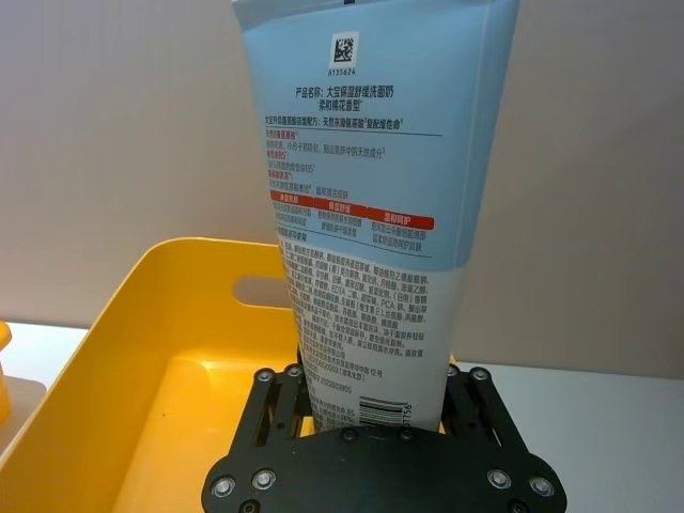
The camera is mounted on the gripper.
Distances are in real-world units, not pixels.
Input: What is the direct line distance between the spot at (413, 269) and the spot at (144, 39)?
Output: 26.9 centimetres
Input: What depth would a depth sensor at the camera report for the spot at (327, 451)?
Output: 11.7 centimetres
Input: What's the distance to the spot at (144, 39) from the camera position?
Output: 27.2 centimetres
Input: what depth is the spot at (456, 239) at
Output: 9.8 centimetres
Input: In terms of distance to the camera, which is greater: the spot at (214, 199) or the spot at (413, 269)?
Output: the spot at (214, 199)
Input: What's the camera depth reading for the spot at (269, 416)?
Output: 14.0 centimetres
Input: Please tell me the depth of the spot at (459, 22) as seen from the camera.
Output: 7.9 centimetres
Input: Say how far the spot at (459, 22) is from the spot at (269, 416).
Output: 12.4 centimetres
